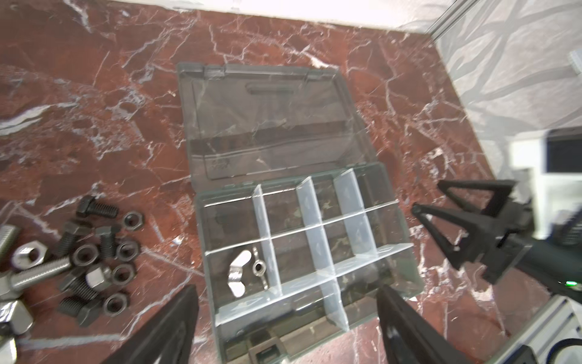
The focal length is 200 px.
shallower of the spot at pixel (x=368, y=32) and the spot at pixel (x=274, y=44): The spot at pixel (x=274, y=44).
the spot at pixel (x=215, y=125) depth from viewpoint: 31.6 cm.
the spot at pixel (x=215, y=125) distance from the spot at pixel (x=51, y=334): 28.0 cm.
more distant: the spot at pixel (x=51, y=334) or the spot at pixel (x=256, y=75): The spot at pixel (x=256, y=75).
deeper object, the spot at pixel (x=178, y=345) vs the spot at pixel (x=77, y=16): The spot at pixel (x=77, y=16).
the spot at pixel (x=77, y=16) / the spot at pixel (x=274, y=44) distance: 29.5 cm.
